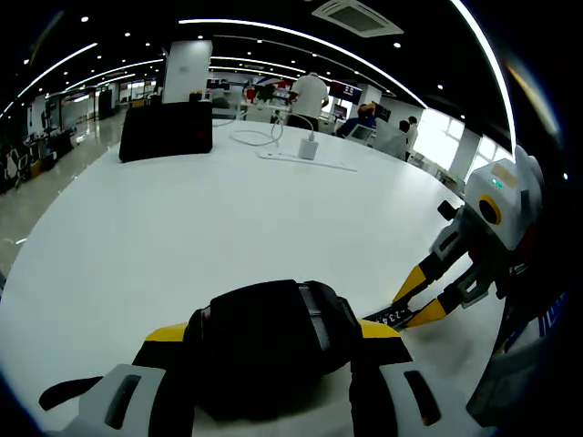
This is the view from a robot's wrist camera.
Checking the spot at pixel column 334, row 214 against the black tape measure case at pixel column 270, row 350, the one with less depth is the black tape measure case at pixel column 270, row 350.
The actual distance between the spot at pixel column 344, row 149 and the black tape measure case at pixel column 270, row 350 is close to 82 centimetres.
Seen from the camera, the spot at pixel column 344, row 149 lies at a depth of 73 centimetres.
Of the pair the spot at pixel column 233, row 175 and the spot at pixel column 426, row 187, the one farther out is the spot at pixel column 426, row 187.
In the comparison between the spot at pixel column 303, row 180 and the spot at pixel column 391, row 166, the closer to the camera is the spot at pixel column 303, row 180.
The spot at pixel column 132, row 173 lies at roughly 27 centimetres from the camera.
